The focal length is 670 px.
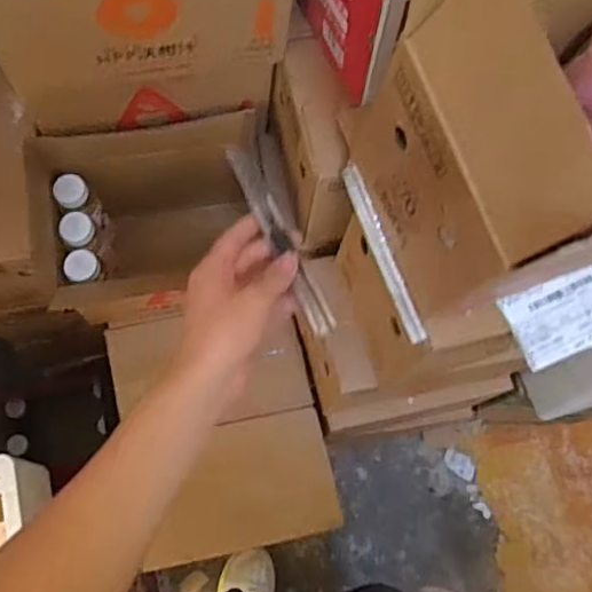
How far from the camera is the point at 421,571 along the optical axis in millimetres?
1387

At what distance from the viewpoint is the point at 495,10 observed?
1.285 feet

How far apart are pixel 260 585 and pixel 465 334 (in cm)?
91.7

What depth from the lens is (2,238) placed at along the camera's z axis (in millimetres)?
786

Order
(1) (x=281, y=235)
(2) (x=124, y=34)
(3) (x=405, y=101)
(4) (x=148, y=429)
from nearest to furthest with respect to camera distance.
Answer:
(4) (x=148, y=429), (3) (x=405, y=101), (1) (x=281, y=235), (2) (x=124, y=34)

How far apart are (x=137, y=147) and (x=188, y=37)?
0.23 metres

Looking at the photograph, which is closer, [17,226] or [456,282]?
[456,282]

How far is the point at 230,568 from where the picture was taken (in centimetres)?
132.1

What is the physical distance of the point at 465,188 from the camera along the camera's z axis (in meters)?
0.44

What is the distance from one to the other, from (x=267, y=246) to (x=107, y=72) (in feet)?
0.83

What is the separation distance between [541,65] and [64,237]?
60.6 cm

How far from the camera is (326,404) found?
36.34 inches

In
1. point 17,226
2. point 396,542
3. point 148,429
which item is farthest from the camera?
point 396,542

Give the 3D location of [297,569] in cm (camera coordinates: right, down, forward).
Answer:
(0.0, 53.8, 134.8)

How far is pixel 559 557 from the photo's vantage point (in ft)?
4.66

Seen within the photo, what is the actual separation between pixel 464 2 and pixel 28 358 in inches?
43.13

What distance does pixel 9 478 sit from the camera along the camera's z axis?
0.76 m

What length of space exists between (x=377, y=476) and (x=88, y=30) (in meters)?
1.10

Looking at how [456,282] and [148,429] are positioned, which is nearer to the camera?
[148,429]

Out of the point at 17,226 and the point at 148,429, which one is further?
the point at 17,226

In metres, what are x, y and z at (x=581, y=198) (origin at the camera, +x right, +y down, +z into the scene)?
(0.156, -0.054, 0.373)

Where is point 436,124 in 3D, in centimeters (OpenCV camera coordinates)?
(9.4, -11.6, 45.2)

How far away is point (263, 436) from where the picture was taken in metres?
0.98
